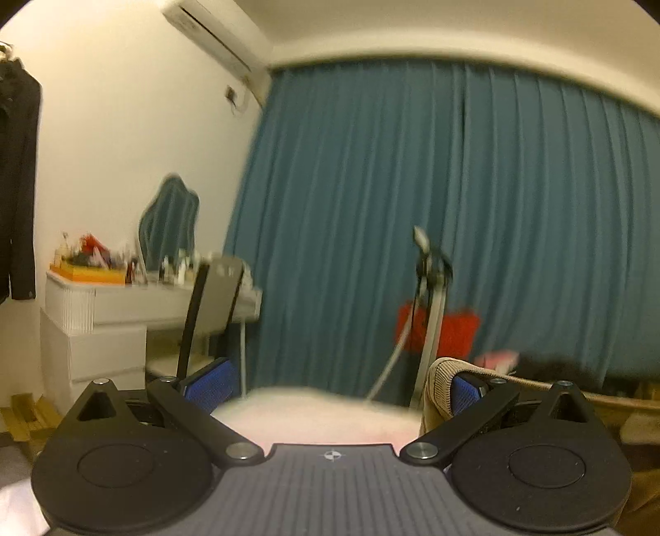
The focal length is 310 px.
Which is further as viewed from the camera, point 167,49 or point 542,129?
point 542,129

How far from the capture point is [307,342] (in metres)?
1.76

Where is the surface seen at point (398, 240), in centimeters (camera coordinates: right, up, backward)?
(36.7, 25.9, -164.2)

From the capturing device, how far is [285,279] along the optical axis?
1.84 m

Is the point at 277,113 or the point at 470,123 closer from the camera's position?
the point at 470,123

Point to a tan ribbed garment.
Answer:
(439, 386)

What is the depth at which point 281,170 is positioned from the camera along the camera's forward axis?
75.53 inches

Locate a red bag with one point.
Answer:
[454,330]

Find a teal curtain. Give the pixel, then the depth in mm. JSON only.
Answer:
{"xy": [454, 206], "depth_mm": 1530}

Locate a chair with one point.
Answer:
(210,305)

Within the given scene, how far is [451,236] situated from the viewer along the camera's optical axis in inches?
60.22

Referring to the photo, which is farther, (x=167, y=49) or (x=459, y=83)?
(x=459, y=83)

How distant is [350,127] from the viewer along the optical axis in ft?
5.83

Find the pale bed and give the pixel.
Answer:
[309,408]

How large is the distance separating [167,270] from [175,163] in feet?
1.97

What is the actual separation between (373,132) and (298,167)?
0.54 meters

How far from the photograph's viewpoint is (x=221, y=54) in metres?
1.46

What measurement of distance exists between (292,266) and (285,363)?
0.59 meters

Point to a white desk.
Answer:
(103, 305)

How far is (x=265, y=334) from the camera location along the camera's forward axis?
1840 millimetres

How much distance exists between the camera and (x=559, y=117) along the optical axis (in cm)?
132.5

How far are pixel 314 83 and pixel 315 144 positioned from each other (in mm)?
588

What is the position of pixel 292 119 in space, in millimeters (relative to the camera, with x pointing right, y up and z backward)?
(-277, 1197, -1925)
